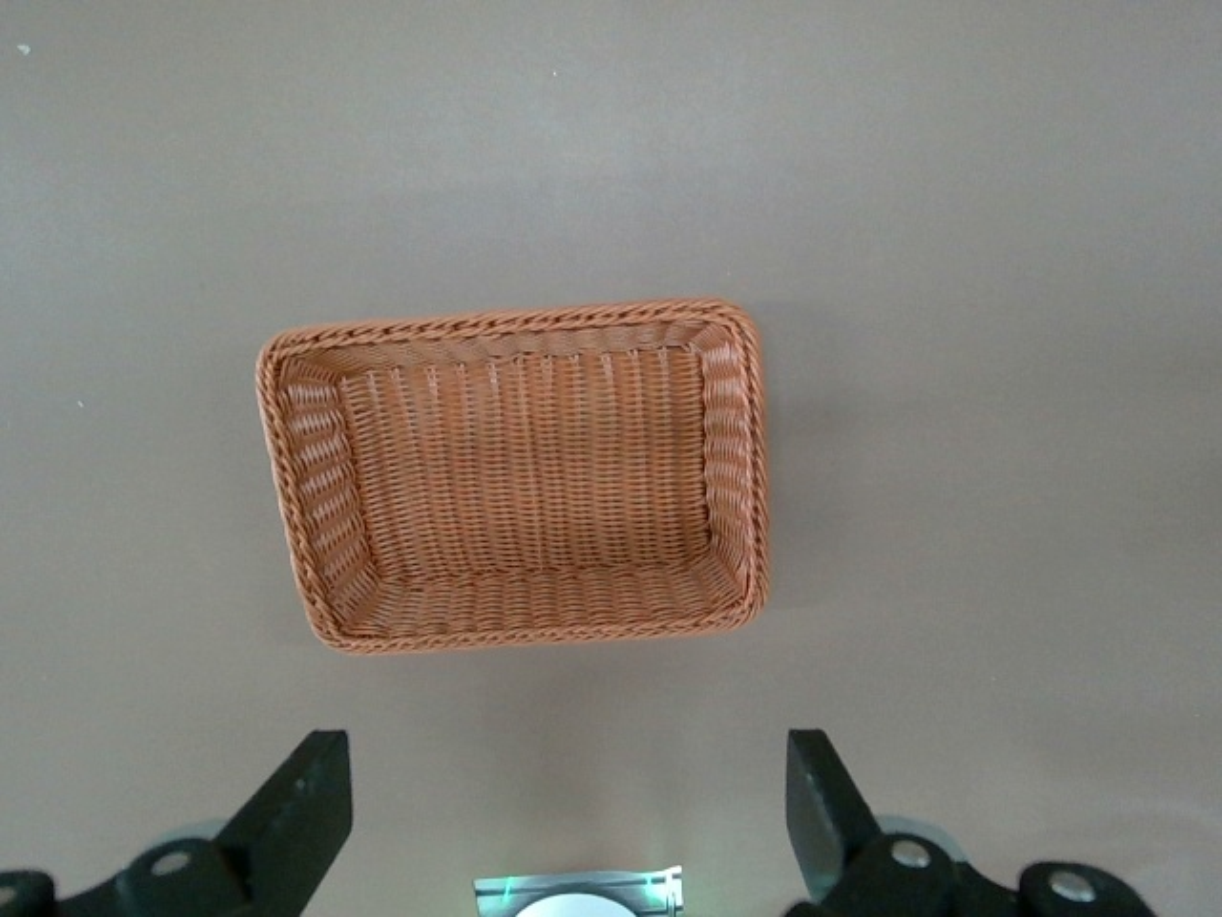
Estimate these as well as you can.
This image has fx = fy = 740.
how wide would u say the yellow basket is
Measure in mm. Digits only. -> 240
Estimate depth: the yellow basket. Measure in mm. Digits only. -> 579
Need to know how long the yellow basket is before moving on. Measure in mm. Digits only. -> 340
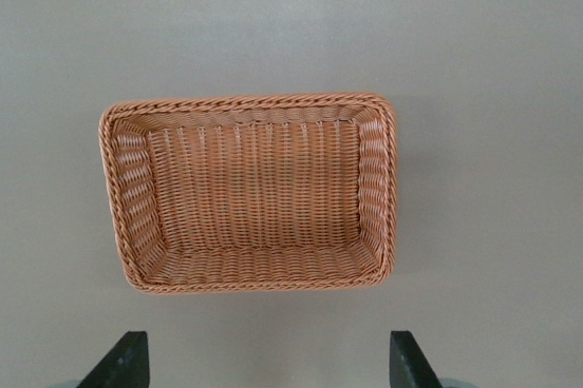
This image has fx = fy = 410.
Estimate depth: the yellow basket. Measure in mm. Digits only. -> 548
